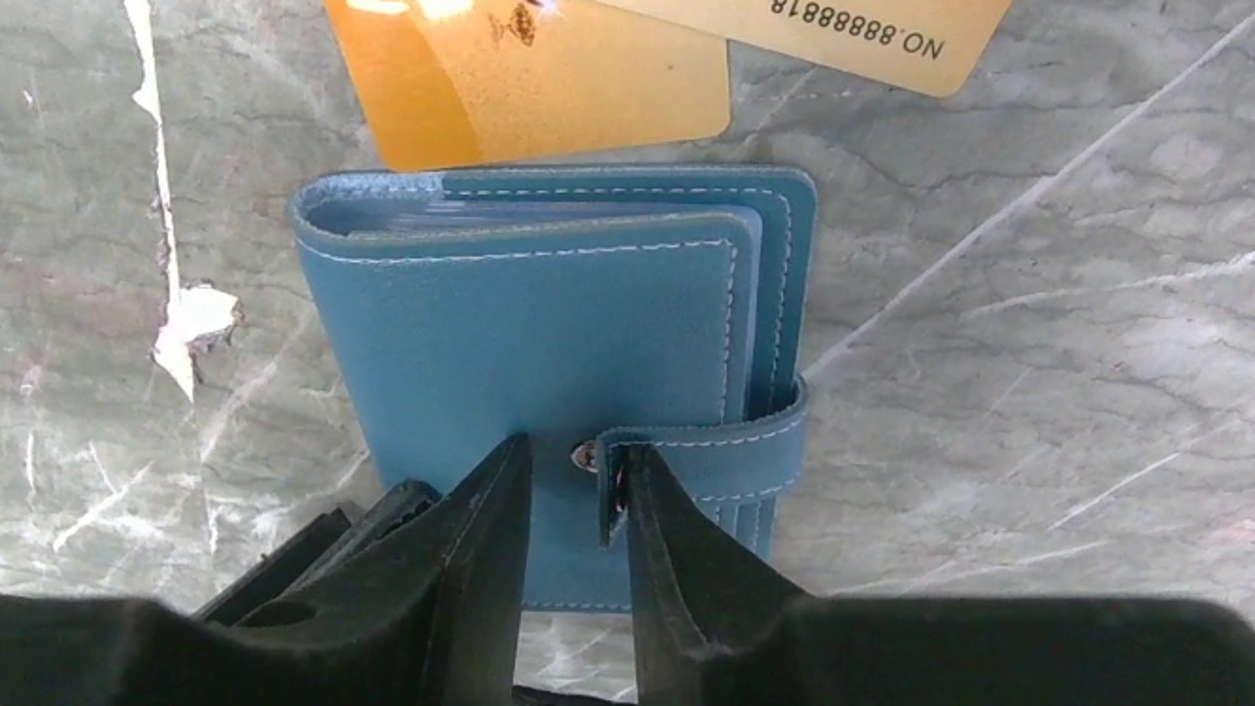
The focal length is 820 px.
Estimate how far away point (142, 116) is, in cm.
12.6
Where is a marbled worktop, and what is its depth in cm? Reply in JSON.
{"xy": [1091, 340], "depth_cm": 14.7}
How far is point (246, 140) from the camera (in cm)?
12.8
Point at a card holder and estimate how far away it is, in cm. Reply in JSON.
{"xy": [546, 310], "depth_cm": 12.8}
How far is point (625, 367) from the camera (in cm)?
13.6
